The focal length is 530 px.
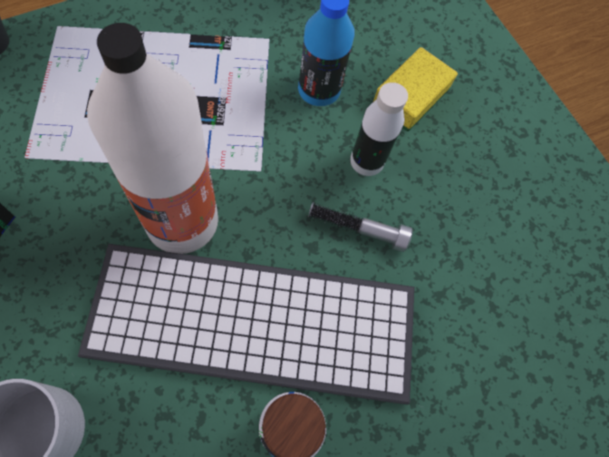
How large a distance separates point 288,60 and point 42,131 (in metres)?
0.340

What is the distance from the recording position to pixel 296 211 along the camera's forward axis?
65.1 cm

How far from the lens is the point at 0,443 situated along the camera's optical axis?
1.719 ft

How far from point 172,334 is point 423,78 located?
449 millimetres

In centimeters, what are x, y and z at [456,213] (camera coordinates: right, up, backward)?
(18.9, 1.9, -66.8)

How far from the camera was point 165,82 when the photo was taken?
386 mm

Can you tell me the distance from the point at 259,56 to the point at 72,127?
268 mm

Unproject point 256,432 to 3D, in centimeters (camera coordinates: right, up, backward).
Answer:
(-5.1, -21.4, -55.4)

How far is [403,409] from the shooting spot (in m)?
0.575

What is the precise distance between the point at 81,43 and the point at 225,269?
392 mm

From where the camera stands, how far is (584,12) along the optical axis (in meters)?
1.709

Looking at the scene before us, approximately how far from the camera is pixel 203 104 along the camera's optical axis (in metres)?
0.697

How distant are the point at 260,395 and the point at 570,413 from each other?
0.338 m

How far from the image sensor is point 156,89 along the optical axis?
1.241ft

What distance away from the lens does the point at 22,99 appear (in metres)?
0.678

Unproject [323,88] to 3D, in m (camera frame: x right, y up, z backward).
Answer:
(0.025, 0.178, -0.674)

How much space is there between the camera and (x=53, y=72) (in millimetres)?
697
